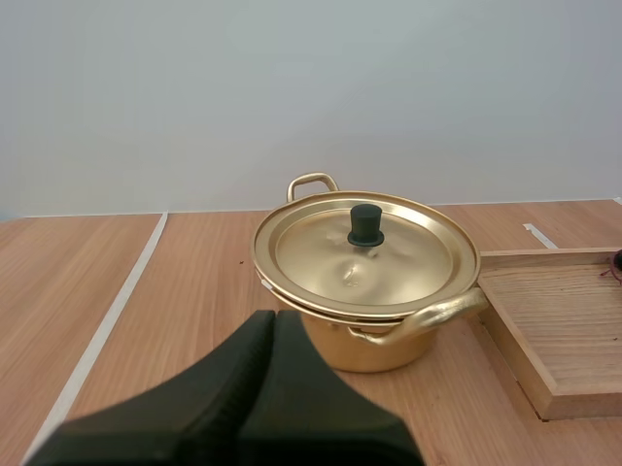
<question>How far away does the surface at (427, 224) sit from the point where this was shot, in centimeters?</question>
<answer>Its depth is about 32.5cm.</answer>
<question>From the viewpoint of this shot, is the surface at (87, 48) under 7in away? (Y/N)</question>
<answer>N</answer>
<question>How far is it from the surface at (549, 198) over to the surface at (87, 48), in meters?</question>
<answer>Close to 0.591m.</answer>
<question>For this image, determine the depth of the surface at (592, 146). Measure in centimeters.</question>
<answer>Close to 48.3cm.</answer>
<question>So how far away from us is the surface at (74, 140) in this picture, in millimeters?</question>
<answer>It's roughly 439mm from the lens.</answer>
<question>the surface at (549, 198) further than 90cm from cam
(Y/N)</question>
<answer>N</answer>
